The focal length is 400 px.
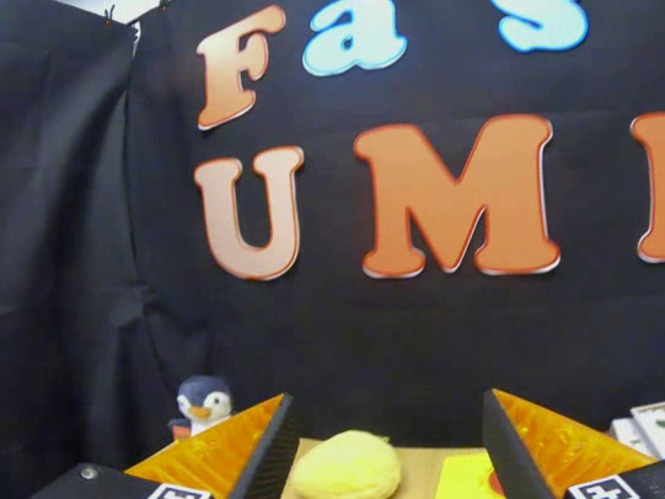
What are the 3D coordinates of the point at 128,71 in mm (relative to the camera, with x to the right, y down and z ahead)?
(-735, -684, 1146)

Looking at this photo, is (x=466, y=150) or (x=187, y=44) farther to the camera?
(x=187, y=44)

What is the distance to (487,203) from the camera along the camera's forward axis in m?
0.682

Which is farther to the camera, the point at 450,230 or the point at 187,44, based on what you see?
the point at 187,44

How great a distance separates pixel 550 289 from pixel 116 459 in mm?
1155

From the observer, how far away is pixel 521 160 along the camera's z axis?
649mm

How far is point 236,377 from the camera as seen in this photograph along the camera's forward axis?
3.167 feet

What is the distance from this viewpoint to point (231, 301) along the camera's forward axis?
3.142 feet

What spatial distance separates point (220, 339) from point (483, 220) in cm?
71.1

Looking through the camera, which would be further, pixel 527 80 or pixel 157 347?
pixel 157 347

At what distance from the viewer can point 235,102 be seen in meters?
0.936

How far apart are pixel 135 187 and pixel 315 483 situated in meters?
1.006

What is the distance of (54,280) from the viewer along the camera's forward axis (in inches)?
34.15

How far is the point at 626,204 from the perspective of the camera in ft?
1.874

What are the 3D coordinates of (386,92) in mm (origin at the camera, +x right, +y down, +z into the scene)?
(102, -365, 757)

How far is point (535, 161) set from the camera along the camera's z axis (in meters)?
0.638

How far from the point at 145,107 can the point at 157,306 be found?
27.01 inches

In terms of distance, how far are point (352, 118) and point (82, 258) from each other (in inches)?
31.94

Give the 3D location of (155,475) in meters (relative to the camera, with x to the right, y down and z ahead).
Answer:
(-0.053, 0.073, 0.089)

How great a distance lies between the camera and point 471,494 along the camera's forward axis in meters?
0.437

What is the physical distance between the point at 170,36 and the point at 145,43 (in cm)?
13.9
